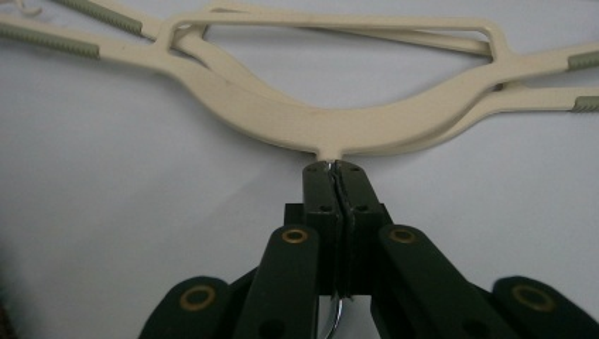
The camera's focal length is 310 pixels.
Query: Could you check which is nearer to the camera, point (136, 274) or point (455, 69)?
A. point (136, 274) B. point (455, 69)
Result: A. point (136, 274)
Query: Could you check which is nearer to the camera, point (263, 274) or point (466, 139)?
A. point (263, 274) B. point (466, 139)
Result: A. point (263, 274)
Query: Estimate depth: point (544, 88).
A. 4 centimeters B. 2 centimeters C. 7 centimeters D. 13 centimeters
Result: D. 13 centimeters
Query: Can you tell how far point (235, 189) is from the camera?
A. 12 centimeters B. 24 centimeters C. 17 centimeters D. 34 centimeters
Result: A. 12 centimeters
Query: From where this photo was taken, how far away is point (82, 225)?
A. 19 centimeters B. 12 centimeters
Result: B. 12 centimeters
Query: distance from point (263, 274) to point (455, 69)?
A. 13 centimeters B. 3 centimeters C. 6 centimeters D. 1 centimeter
Result: A. 13 centimeters
Query: Judging from the image, how far is point (466, 139) from point (136, 274)?
A. 23 centimeters B. 14 centimeters
Result: B. 14 centimeters
